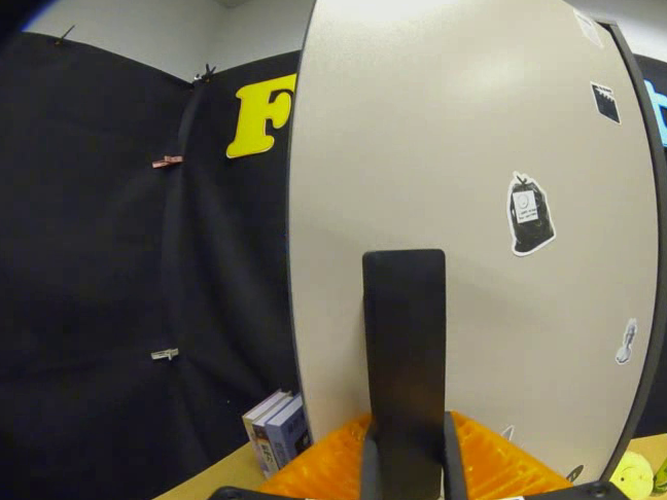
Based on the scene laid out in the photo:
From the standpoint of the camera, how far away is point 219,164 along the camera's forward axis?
3.168 feet

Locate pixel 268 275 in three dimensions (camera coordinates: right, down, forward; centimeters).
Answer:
(-18.0, 7.5, 90.9)

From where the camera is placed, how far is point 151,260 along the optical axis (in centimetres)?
94.2

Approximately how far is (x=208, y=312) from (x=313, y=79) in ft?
3.115

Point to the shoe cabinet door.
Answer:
[460, 197]

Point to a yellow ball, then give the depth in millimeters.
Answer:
(634, 477), 267 millimeters

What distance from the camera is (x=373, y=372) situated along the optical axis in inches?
4.27

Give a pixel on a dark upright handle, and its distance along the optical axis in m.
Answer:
(404, 353), 0.109 m

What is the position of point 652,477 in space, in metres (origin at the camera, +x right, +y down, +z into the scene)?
(0.541, 0.486, 0.250)

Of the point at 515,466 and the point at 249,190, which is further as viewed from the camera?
the point at 249,190

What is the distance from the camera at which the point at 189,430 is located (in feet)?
3.001

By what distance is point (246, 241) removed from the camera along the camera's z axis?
0.930 m

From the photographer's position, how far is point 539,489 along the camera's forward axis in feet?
0.193

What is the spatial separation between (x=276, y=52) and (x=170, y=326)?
1042mm

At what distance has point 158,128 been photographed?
3.196 ft

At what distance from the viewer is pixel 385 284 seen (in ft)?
0.354

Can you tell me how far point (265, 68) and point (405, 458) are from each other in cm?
114.7

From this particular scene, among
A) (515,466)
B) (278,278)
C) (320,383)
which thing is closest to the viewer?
(515,466)

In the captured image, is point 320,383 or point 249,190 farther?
point 249,190

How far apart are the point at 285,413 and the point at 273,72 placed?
40.57 inches
